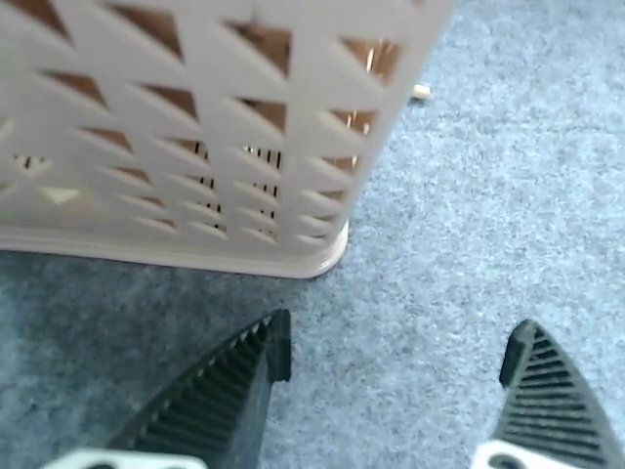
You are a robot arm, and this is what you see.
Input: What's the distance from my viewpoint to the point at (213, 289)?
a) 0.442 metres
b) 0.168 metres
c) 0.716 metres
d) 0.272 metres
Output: b) 0.168 metres
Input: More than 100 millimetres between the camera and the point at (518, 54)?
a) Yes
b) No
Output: a) Yes
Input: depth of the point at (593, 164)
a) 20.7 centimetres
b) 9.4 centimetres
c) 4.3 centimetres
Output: a) 20.7 centimetres
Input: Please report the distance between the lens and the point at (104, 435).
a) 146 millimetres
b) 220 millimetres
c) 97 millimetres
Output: a) 146 millimetres
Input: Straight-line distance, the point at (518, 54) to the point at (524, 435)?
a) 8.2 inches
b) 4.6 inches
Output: a) 8.2 inches
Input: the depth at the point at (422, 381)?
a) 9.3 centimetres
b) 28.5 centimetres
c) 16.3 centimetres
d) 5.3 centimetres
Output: c) 16.3 centimetres
